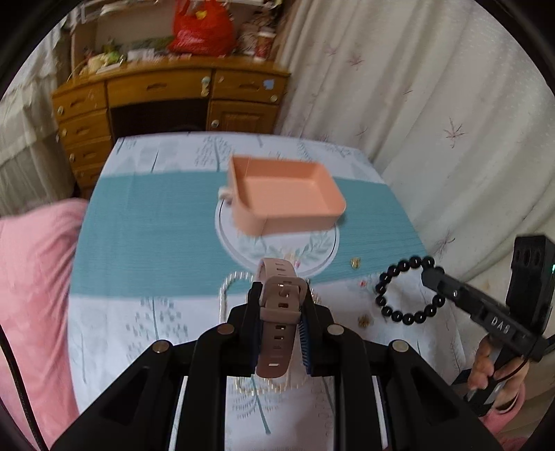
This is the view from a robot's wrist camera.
Where in the image do you see the pink box, and how far from the camera (in centimetres)? (288,194), 37.7 cm
Could you figure out which of point (219,183) and point (189,98) is farther away? Point (189,98) is deeper.
